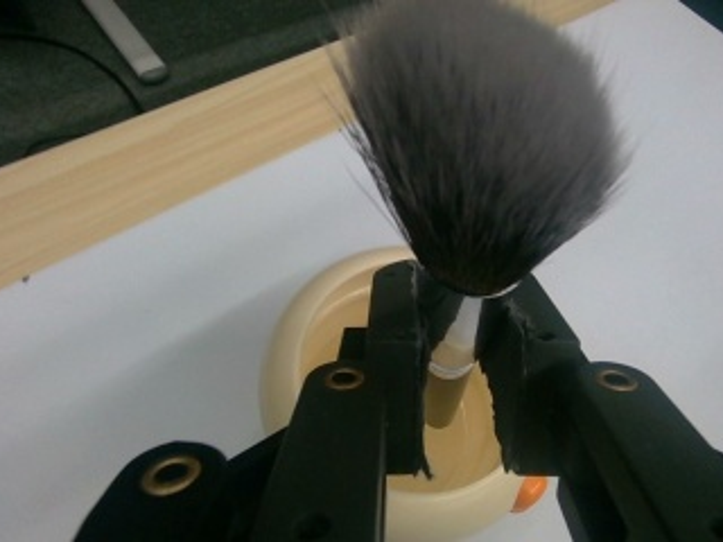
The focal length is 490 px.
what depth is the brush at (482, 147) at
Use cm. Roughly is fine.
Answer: 7
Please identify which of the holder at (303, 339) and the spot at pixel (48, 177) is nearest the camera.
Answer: holder at (303, 339)
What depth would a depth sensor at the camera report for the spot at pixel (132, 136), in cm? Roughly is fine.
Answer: 34
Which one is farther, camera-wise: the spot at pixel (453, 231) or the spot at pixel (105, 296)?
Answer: spot at pixel (105, 296)
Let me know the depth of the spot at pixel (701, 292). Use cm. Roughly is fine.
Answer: 30
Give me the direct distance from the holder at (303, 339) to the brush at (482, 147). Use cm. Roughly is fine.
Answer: 11
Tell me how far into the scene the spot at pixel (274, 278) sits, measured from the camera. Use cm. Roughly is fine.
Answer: 28
